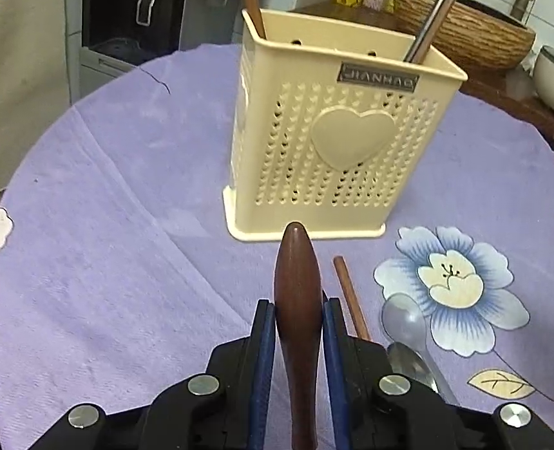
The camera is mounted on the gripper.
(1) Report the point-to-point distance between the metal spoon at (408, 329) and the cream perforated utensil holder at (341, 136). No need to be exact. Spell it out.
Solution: Fourteen centimetres
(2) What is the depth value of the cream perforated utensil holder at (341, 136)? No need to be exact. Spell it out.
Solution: Twenty-four centimetres
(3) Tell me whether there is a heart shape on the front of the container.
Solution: Yes, there is a heart shape on the front of the container.
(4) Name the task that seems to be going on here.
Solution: Putting utensils into a holder
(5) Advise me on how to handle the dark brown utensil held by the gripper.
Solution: Grip it firmly and keep it steady
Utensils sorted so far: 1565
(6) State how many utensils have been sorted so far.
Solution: So far, 1565 utensils have been sorted.
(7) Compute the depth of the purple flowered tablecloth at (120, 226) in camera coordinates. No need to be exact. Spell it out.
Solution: Twenty-eight centimetres
